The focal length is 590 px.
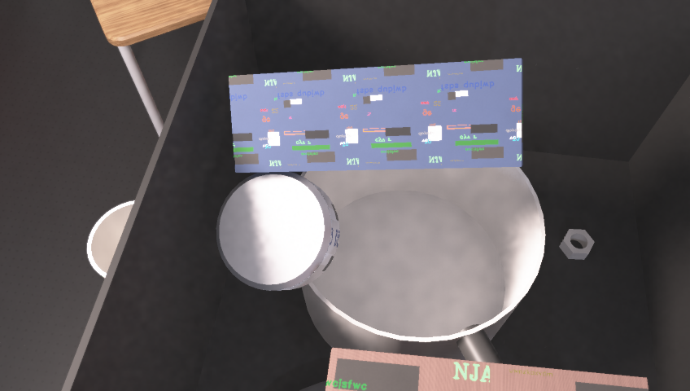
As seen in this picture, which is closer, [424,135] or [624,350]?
[424,135]

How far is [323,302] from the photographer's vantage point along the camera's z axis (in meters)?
0.427

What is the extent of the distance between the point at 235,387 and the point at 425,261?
8.18 inches

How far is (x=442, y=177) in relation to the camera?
57.0 cm

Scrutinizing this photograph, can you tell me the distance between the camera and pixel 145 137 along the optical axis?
1.825 meters

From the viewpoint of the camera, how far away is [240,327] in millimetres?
534

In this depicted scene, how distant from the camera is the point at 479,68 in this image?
0.362m

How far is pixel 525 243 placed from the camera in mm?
493

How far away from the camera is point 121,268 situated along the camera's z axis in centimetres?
33.4

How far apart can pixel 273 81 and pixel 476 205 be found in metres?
0.263

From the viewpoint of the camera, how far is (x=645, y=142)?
1.925 ft

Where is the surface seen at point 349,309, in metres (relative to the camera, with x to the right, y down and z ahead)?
(0.004, 0.104, 0.537)

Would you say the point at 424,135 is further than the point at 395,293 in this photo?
No

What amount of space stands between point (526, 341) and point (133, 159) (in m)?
1.511

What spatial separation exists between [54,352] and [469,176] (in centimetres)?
132.0

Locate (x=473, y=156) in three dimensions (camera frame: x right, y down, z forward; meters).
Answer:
(0.081, -0.024, 0.370)

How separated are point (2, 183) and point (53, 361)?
1.973 ft

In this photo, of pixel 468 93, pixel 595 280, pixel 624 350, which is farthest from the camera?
pixel 595 280

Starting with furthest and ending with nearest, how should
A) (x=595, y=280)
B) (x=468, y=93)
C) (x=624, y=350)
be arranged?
(x=595, y=280), (x=624, y=350), (x=468, y=93)

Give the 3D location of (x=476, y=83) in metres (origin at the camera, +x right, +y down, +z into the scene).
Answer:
(0.081, -0.069, 0.364)

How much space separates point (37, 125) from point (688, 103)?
6.088ft

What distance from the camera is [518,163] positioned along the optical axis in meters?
0.365
